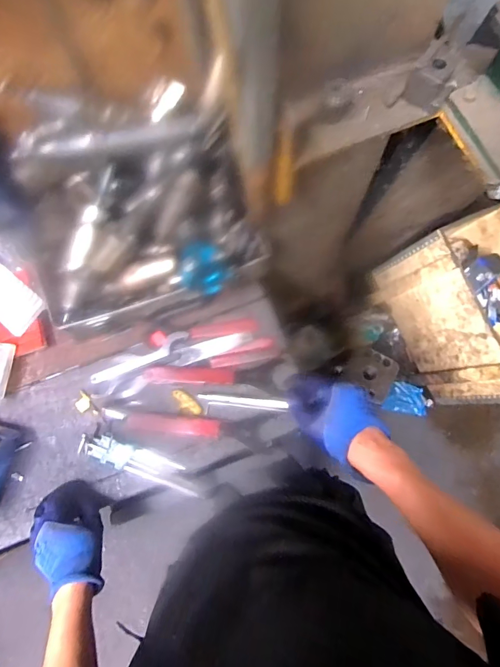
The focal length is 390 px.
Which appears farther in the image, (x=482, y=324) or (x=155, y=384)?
(x=482, y=324)

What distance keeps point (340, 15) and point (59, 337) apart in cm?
62.7

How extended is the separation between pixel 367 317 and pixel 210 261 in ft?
2.771

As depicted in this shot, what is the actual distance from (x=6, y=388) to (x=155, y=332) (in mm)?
273

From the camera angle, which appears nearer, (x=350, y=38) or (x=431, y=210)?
(x=350, y=38)

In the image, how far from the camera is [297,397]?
1.656 ft

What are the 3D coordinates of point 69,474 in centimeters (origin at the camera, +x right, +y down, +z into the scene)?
(-30.0, 23.3, 64.3)

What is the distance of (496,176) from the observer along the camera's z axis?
1.455 ft

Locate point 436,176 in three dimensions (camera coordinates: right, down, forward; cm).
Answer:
(40.6, -34.1, 84.6)

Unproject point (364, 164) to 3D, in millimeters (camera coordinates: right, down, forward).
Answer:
(189, -279, 642)

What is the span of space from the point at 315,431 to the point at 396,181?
555mm

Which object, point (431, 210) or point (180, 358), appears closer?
point (180, 358)

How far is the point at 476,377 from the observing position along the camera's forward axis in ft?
3.758

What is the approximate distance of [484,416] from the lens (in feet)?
4.369

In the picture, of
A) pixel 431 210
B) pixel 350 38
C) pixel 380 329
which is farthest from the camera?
pixel 380 329

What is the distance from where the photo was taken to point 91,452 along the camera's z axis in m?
0.636

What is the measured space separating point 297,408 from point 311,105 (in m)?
0.363

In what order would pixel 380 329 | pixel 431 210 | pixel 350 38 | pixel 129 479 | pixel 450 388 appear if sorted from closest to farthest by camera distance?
pixel 350 38 < pixel 129 479 < pixel 431 210 < pixel 450 388 < pixel 380 329

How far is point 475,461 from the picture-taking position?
133.7 centimetres

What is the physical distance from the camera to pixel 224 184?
632mm

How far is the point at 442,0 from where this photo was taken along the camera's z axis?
0.414 meters

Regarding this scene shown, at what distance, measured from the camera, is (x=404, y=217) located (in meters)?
1.013
